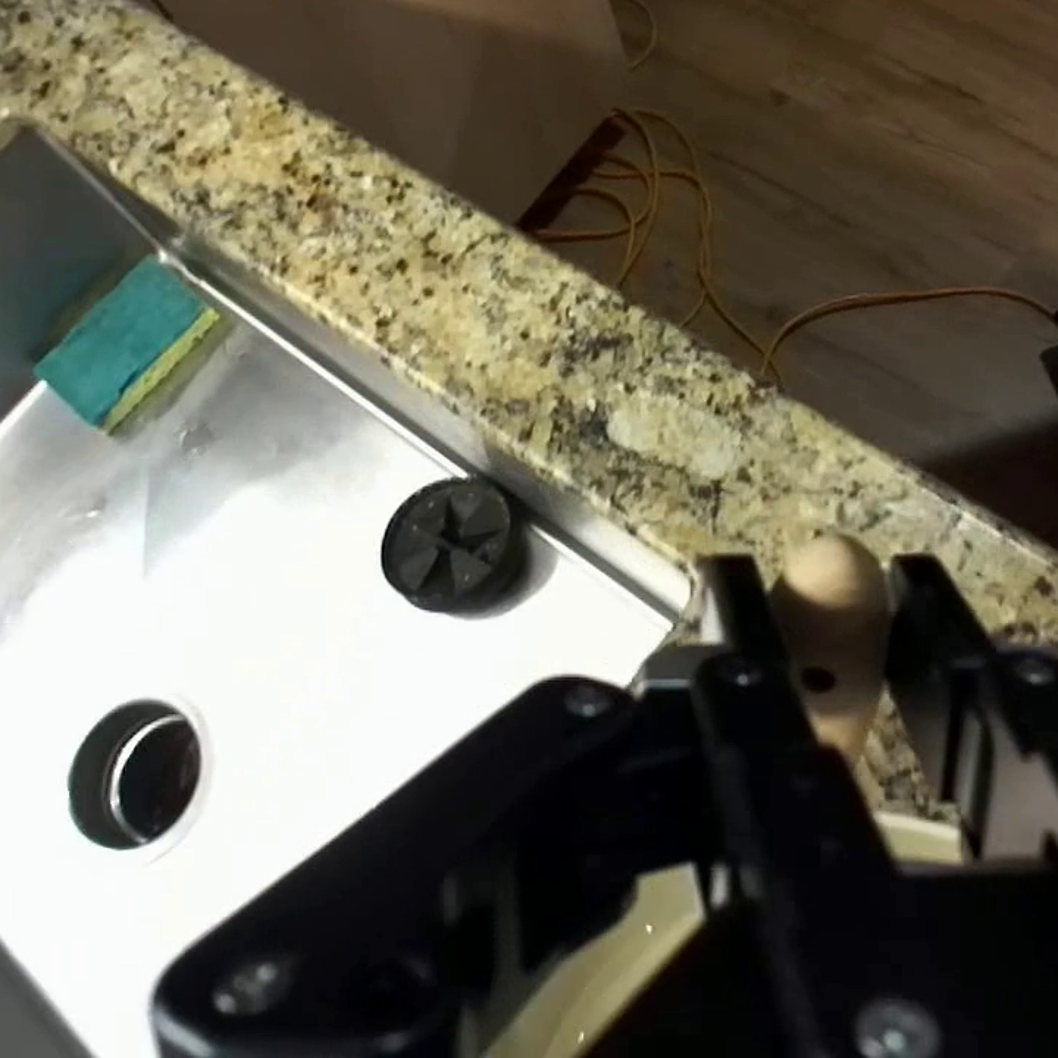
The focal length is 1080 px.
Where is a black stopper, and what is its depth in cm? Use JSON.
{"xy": [453, 544], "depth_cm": 63.0}
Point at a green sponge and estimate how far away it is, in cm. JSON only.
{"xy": [128, 343], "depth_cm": 73.0}
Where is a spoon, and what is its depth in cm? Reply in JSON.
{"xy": [833, 604], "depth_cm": 16.1}
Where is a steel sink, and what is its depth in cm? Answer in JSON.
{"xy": [310, 707], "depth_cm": 64.8}
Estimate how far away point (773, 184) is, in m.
1.520
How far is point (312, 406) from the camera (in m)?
0.713
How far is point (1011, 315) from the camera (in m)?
1.386
